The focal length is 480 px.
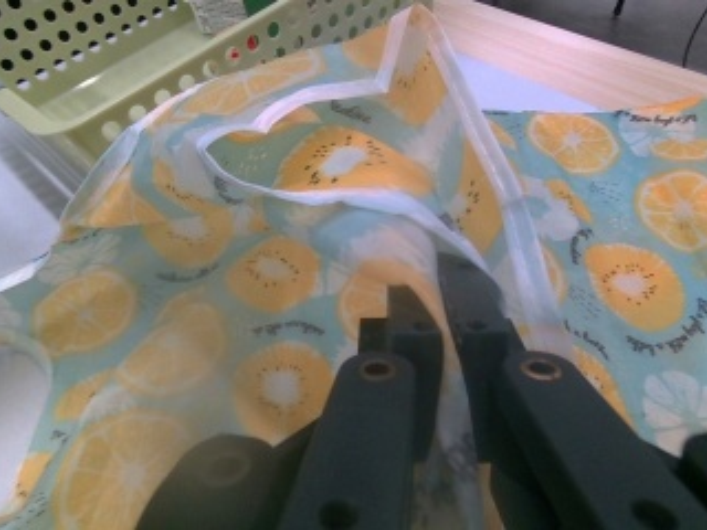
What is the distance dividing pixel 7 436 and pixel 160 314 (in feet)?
0.285

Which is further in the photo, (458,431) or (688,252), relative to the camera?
(688,252)

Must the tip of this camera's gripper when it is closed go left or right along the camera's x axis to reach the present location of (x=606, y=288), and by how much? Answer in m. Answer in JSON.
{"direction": "right", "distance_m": 0.102}

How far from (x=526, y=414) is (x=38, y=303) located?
9.41 inches

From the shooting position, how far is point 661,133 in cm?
25.6

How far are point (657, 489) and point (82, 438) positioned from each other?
211mm

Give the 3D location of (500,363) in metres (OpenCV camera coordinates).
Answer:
(0.025, 0.016, 0.079)

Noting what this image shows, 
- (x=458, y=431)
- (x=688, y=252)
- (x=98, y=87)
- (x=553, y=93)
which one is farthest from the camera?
(x=98, y=87)

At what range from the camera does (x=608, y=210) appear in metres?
0.242

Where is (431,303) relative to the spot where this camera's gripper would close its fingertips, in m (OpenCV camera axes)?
(-0.001, 0.001, -0.019)

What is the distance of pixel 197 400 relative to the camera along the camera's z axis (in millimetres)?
207

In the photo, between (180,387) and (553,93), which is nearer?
(180,387)

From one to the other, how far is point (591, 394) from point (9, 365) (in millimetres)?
280

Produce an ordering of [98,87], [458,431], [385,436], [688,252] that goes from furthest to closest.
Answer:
[98,87]
[688,252]
[458,431]
[385,436]

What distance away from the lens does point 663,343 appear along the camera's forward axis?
197 millimetres

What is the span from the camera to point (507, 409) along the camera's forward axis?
68 mm

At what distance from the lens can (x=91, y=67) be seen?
0.401 m

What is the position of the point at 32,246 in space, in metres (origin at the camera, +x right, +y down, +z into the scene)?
(-0.193, -0.011, 0.301)

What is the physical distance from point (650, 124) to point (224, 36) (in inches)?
9.44

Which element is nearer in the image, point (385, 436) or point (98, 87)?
point (385, 436)

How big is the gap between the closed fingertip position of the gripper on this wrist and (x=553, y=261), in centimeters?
14.6

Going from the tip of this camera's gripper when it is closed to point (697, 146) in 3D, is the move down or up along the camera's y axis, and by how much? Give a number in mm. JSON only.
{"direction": "up", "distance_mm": 70}

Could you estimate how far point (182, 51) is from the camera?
1.347 ft

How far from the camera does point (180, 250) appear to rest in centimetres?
23.0

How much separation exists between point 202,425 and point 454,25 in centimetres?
37.1

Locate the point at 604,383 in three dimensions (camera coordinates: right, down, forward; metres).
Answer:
(0.105, 0.049, 0.193)

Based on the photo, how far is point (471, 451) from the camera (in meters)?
0.077
